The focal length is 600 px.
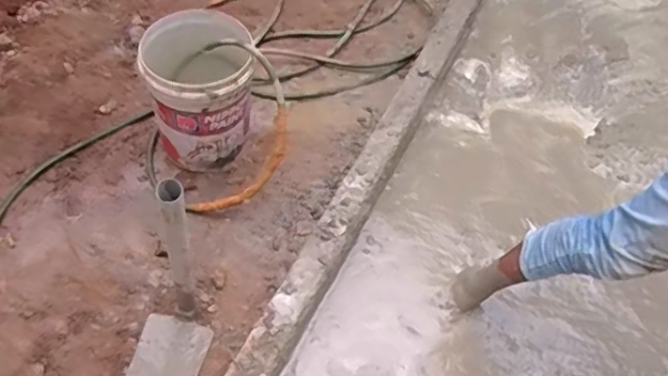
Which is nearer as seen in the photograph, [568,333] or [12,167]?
[568,333]

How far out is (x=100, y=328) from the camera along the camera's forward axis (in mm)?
1451

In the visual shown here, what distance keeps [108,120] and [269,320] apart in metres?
1.02

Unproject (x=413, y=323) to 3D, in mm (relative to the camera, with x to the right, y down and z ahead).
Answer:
(177, 313, 1416)

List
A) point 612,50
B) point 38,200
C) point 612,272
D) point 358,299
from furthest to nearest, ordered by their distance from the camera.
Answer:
point 612,50 → point 38,200 → point 358,299 → point 612,272

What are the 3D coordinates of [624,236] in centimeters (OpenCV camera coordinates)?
(49.2, 8.4, 111.2)

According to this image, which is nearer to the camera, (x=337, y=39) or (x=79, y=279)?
(x=79, y=279)

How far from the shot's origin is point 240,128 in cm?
171.1

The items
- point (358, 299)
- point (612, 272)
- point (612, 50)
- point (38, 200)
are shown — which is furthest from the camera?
point (612, 50)

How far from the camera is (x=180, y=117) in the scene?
1601 mm

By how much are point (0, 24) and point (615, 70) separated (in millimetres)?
2089

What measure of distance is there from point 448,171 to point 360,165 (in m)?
0.31

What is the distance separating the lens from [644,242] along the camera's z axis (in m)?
1.08

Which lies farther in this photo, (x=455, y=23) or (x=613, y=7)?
(x=613, y=7)

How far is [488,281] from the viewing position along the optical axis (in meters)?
1.48

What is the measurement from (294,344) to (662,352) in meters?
0.84

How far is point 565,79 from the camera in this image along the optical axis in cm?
198.7

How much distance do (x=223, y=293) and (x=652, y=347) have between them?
39.88 inches

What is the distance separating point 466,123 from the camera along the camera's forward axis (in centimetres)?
185.0

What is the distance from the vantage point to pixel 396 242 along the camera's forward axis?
1545 mm

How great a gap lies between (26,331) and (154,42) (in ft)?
2.72

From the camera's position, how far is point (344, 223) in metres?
1.41

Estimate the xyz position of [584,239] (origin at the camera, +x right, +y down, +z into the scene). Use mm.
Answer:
(450, 95, 1169)
